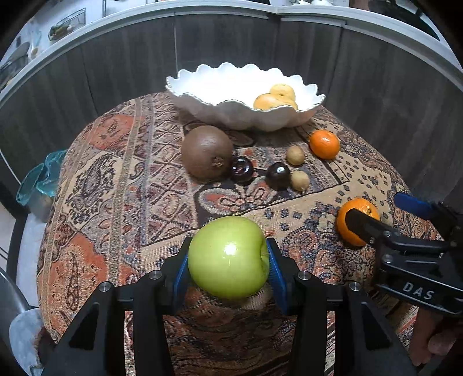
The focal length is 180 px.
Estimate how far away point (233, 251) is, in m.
0.08
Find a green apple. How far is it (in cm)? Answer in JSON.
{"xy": [229, 257], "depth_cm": 8.1}
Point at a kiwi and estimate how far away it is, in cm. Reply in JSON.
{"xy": [207, 156], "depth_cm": 16.7}
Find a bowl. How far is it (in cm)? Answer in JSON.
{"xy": [202, 109], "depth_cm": 21.1}
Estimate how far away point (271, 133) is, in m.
0.26
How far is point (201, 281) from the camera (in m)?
0.08
